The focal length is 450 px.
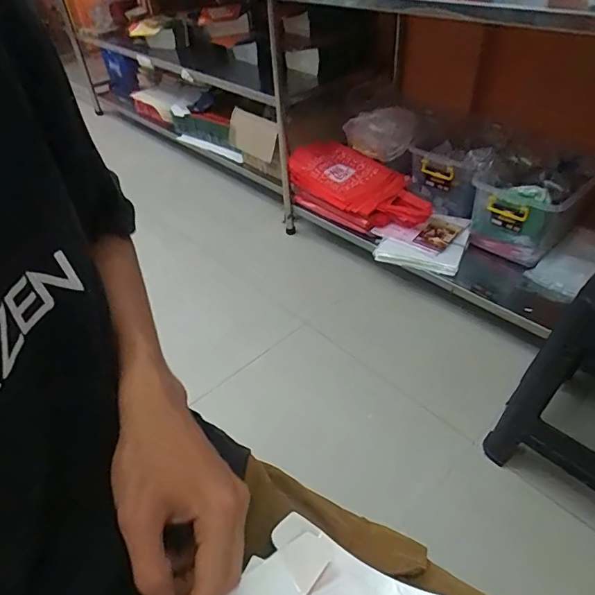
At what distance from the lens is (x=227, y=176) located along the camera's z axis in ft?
6.946

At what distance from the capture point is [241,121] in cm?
198.3

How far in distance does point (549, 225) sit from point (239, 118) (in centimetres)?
132.6

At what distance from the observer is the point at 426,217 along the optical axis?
1.469 m

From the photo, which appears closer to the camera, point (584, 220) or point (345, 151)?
point (584, 220)

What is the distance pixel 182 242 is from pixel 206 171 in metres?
0.645

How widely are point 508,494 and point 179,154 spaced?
197.6 cm

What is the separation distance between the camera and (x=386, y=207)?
1.532m

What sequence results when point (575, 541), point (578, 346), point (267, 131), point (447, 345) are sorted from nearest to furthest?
point (575, 541) → point (578, 346) → point (447, 345) → point (267, 131)

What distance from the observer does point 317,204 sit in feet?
5.469

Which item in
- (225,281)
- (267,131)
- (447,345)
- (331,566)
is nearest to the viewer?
(331,566)

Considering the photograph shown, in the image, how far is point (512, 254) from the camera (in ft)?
4.539

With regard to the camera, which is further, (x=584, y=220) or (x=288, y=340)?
(x=288, y=340)

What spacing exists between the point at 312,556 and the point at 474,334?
45.28 inches

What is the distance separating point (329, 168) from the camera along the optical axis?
170.7cm

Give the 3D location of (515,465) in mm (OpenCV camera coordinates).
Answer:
(514, 396, 1071)

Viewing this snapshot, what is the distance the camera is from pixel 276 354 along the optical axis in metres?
1.527

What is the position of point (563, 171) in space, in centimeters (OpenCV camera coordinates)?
(92.4, -43.7, 157.8)

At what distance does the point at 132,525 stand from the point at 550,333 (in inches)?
47.18

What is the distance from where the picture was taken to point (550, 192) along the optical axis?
4.009ft

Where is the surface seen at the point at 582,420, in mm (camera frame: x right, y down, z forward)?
(665, 288, 1062)

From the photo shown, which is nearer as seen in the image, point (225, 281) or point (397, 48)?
point (225, 281)

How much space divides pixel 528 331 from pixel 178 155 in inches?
69.26
